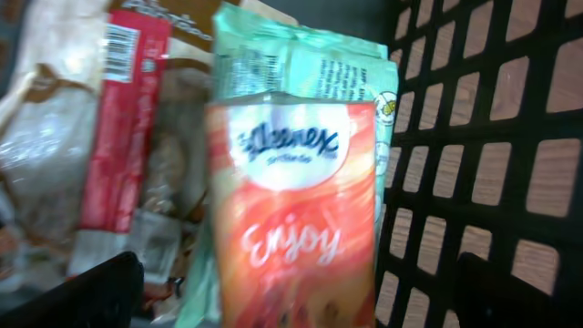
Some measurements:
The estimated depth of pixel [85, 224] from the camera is 159 millimeters.
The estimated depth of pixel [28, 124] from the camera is 163 millimeters.
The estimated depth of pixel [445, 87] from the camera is 160 millimeters.
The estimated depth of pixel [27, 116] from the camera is 163 millimeters.
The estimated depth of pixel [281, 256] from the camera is 87 millimeters.
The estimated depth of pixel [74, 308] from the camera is 65 millimeters.
